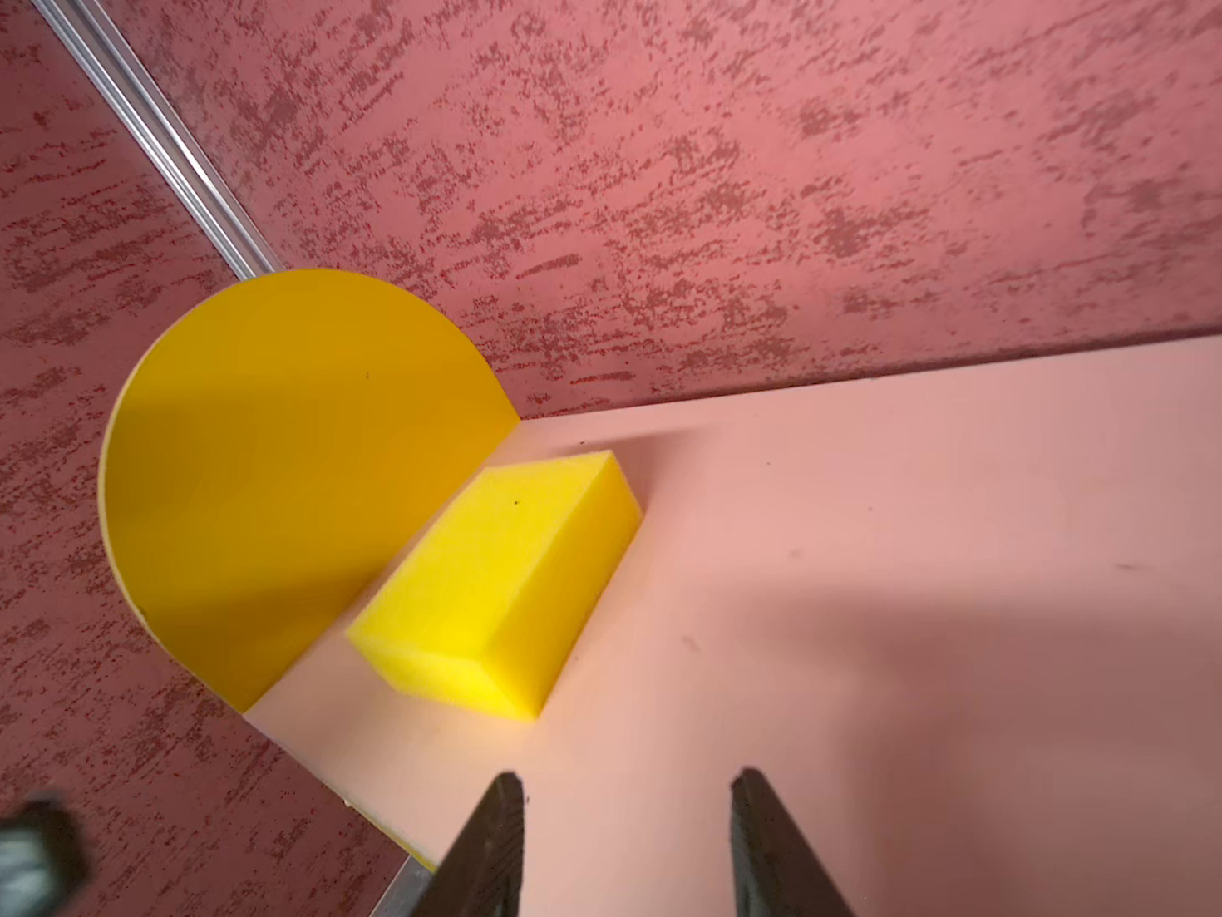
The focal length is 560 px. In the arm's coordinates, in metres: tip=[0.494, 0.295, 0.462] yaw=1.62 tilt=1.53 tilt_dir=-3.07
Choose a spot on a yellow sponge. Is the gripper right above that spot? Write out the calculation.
Yellow sponge: at (470, 625)
Where the gripper would land: (689, 911)
Error right in the picture ≈ -0.047 m
Error up in the picture ≈ 0.064 m
Picture right, in the arm's axes = (cos(yaw), sin(yaw)) = (cos(1.62), sin(1.62)) = (-0.049, 0.999)
Picture up, in the arm's axes = (-sin(yaw), cos(yaw)) = (-0.999, -0.049)
Move = error right · picture right + error up · picture up = -0.047 · (-0.049, 0.999) + 0.064 · (-0.999, -0.049) = (-0.062, -0.050) m
New position = tip + move = (0.494, 0.295) + (-0.062, -0.050) = (0.432, 0.245) m
Distance to move = √((-0.062)² + (-0.050)²) = 0.080 m
Lined up (within 0.02 m)? 0.080 ≥ 0.02, so no
